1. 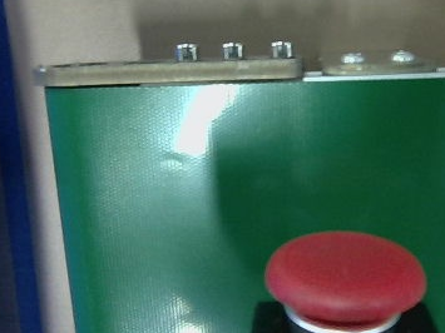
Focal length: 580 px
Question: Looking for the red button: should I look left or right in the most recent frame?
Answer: right

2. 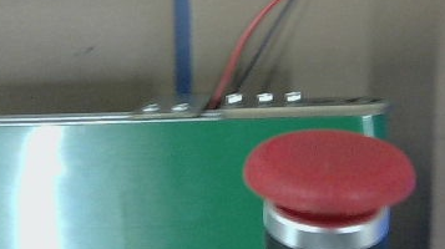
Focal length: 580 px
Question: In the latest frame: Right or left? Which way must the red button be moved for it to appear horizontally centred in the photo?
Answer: left

